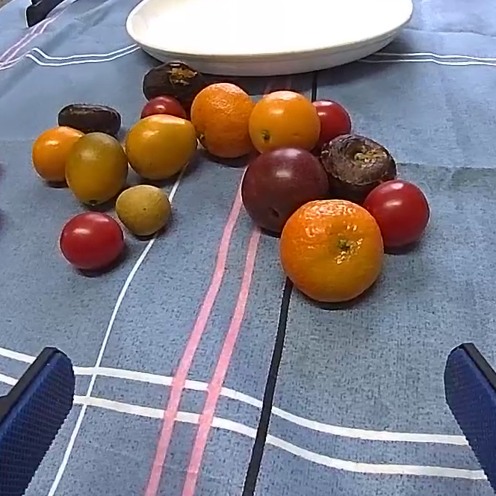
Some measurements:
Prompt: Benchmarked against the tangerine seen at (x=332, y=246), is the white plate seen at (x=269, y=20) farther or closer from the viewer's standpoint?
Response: farther

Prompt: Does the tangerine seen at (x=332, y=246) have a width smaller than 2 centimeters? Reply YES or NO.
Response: NO

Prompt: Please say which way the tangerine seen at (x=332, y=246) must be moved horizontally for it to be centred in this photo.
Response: left

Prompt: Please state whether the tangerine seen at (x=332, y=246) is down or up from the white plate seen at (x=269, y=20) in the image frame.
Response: down

